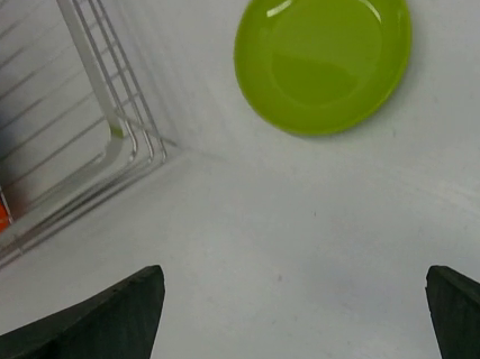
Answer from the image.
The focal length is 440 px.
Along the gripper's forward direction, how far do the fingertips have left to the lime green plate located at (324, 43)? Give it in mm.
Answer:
266 mm
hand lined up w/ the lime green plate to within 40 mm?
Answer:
no
